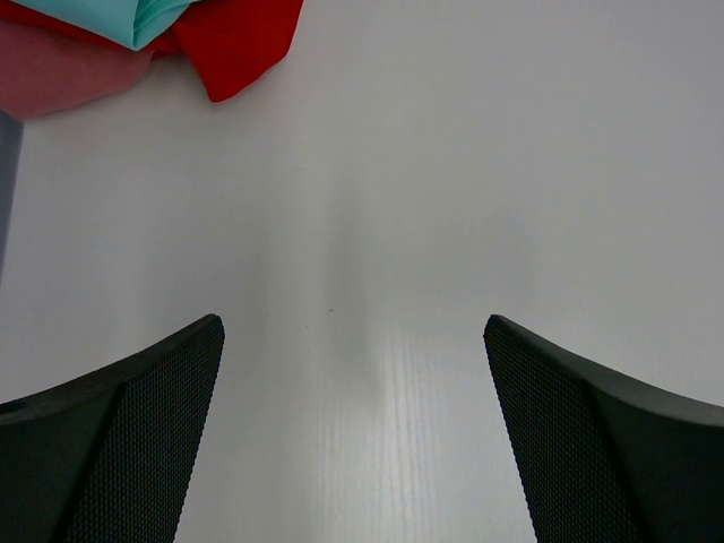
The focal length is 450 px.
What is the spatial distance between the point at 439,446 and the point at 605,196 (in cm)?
23.4

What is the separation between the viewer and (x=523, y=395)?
12.1 centimetres

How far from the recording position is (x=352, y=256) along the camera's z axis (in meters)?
0.328

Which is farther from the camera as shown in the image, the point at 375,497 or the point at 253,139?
the point at 253,139

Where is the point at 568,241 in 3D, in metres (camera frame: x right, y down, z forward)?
(0.159, -0.025, 0.343)

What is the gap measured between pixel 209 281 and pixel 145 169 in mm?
99

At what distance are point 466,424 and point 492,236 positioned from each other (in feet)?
0.458

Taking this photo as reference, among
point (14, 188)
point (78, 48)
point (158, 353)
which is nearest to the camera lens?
point (158, 353)

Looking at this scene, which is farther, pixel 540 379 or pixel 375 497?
pixel 375 497

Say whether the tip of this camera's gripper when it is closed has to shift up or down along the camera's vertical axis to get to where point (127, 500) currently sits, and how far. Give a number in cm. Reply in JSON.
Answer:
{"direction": "down", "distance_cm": 2.8}

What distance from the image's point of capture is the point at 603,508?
0.081 m

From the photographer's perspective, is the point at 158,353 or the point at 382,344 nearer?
the point at 158,353

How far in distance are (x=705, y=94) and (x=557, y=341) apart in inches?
10.12

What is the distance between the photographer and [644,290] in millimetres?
340

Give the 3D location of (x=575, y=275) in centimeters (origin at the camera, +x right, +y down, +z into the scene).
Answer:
(16.2, 0.1, 33.8)

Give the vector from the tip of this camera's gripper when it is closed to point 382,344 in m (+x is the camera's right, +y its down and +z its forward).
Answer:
(0.018, 0.032, 0.169)

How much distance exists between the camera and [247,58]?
31.5 centimetres

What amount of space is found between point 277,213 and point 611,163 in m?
0.270

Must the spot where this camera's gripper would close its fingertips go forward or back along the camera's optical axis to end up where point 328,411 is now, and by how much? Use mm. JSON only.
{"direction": "forward", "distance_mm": 158}

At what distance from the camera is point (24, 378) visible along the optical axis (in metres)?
0.297

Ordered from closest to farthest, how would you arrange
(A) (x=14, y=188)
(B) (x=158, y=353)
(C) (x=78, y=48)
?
1. (B) (x=158, y=353)
2. (C) (x=78, y=48)
3. (A) (x=14, y=188)

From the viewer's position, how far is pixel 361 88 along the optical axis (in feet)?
1.156

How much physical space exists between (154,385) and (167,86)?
0.311 metres

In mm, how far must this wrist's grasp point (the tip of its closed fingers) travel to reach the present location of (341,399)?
175

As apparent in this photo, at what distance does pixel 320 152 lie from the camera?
34.0 centimetres

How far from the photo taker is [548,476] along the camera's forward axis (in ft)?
0.345

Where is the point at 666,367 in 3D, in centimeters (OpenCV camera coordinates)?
(22.9, 7.0, 33.1)
